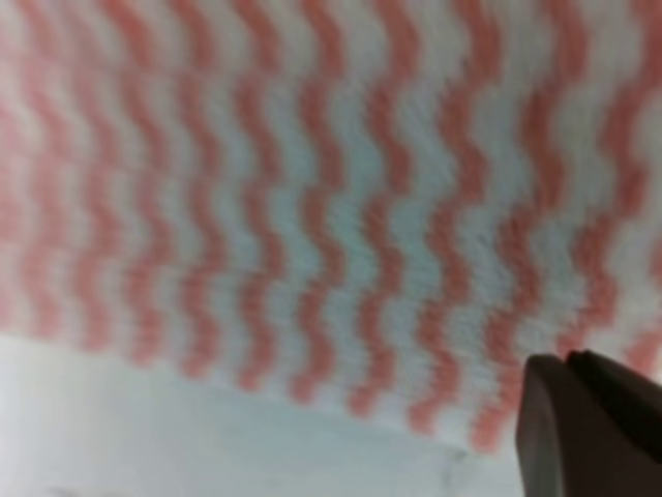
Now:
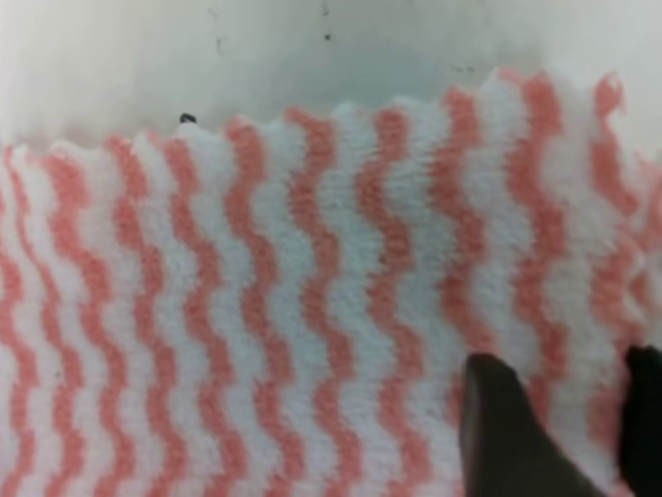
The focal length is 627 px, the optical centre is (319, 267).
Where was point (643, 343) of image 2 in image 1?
out of view
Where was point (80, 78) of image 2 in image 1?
out of view
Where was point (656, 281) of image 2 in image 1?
out of view
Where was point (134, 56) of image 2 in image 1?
out of view
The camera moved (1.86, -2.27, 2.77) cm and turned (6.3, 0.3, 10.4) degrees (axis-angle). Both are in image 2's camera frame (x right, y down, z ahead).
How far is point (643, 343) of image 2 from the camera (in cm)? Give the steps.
In image 1: out of view, so can't triangulate
Estimated depth: about 12.5 cm
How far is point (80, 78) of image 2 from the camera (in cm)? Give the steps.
In image 1: out of view, so can't triangulate
Estimated depth: about 15.9 cm
